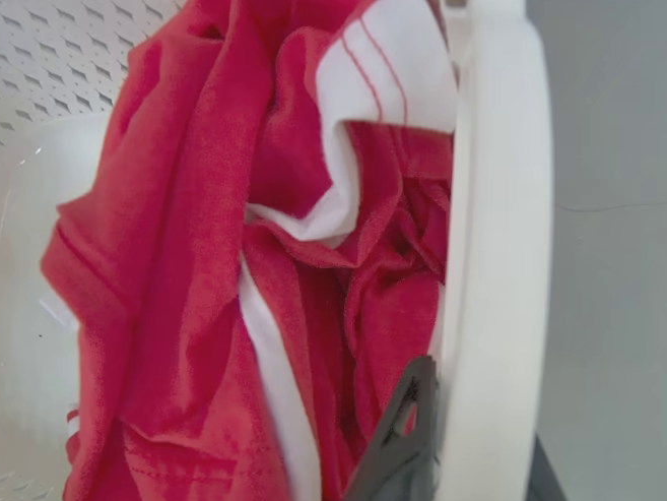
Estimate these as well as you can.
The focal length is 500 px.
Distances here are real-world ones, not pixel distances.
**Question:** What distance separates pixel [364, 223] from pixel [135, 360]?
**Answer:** 6.3 centimetres

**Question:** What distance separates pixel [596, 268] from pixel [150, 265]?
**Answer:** 16.5 centimetres

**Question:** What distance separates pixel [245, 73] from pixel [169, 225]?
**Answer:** 4.0 centimetres

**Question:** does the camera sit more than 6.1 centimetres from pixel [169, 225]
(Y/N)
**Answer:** Y

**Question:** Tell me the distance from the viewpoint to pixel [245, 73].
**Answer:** 12.8 centimetres

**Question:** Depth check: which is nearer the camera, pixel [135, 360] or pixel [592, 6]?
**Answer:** Pixel [135, 360]

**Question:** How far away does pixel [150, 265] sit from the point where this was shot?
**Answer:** 12.7 centimetres

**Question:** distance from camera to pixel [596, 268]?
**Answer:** 19.3 centimetres

